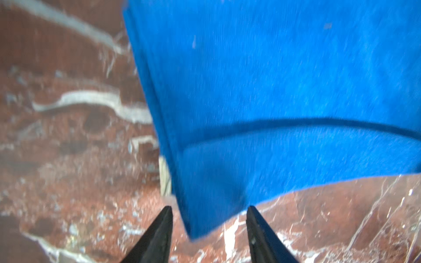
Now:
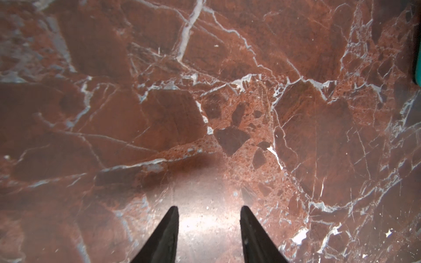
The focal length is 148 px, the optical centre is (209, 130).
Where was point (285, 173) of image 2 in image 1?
out of view
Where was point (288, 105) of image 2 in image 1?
out of view
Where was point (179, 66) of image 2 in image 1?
out of view
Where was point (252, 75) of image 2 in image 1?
out of view
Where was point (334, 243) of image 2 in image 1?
out of view
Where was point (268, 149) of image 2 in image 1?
out of view
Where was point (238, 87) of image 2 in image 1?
out of view
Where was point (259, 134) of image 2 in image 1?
out of view
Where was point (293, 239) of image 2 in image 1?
out of view
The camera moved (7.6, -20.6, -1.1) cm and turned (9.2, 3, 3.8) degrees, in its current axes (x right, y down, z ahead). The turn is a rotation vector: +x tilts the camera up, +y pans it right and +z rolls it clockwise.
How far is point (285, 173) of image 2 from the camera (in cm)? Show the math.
Match in image 1: out of view, so can't triangulate
Depth: about 14.6 cm
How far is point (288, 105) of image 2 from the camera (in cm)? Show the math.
Match in image 1: out of view, so can't triangulate
Depth: about 13.9 cm
